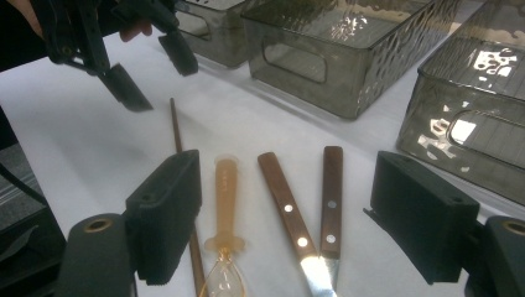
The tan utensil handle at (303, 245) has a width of 15 mm.
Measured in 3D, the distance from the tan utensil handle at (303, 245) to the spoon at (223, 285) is 58 mm.
